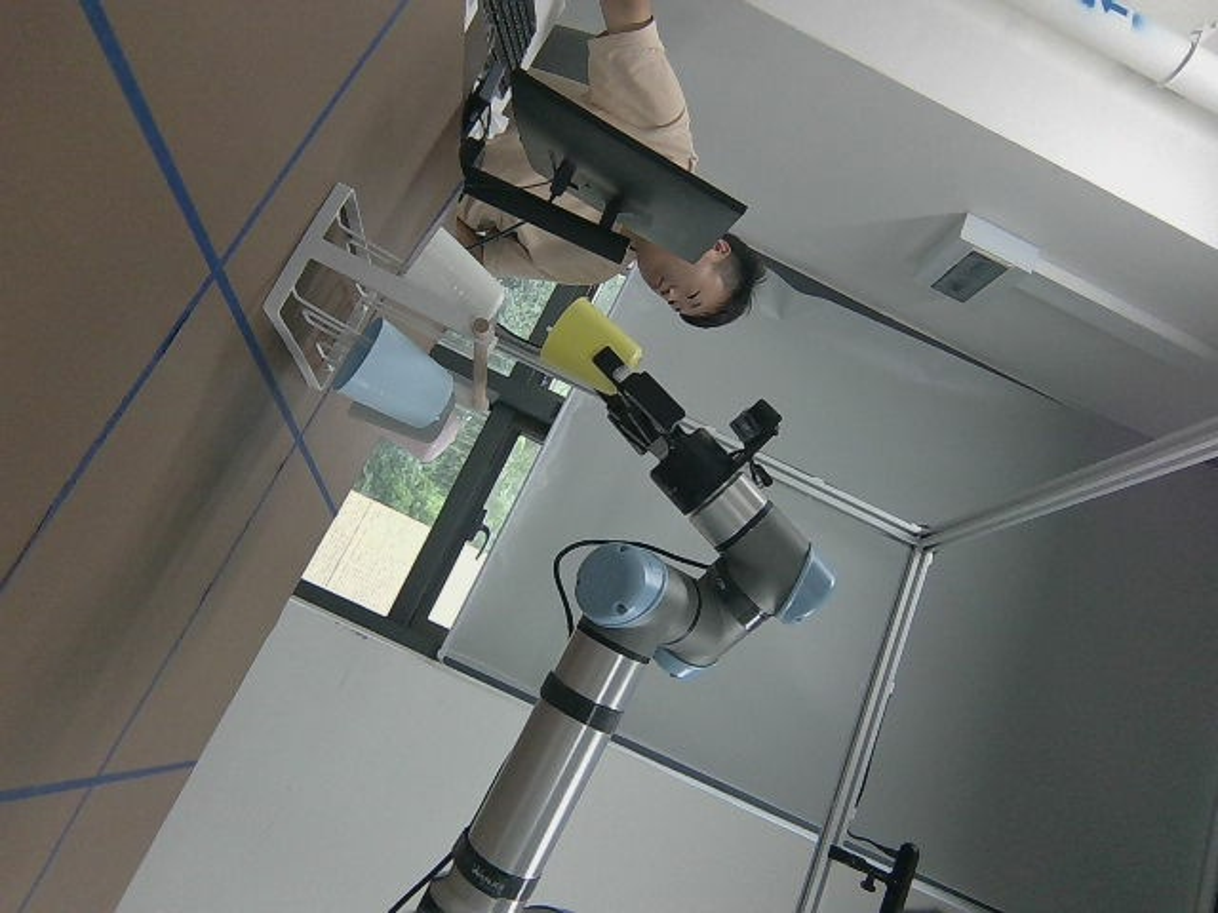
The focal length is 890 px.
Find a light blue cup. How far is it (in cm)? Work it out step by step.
Position in the image: (387, 375)
Edges: (354, 350), (445, 415)
Apparent span = sqrt((445 - 354)**2 + (415 - 350)**2) = 112 px
True span ~ 9.4 cm
Distance from the camera = focal length * true span / apparent span = 890 * 9.4 / 112 = 74.7 cm
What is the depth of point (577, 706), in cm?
80.2
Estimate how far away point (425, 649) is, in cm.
266.8
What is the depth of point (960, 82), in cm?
226.7
